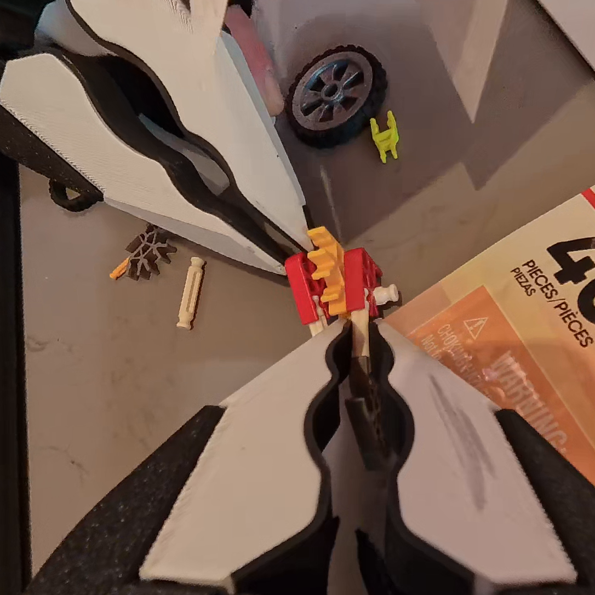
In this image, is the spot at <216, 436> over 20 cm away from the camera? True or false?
false
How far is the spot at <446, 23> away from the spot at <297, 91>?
10.1 cm
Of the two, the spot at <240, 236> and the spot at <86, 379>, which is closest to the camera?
the spot at <240, 236>
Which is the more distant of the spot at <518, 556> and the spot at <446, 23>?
the spot at <446, 23>
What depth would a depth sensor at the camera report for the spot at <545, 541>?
5.8 cm
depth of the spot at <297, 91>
21.6 cm
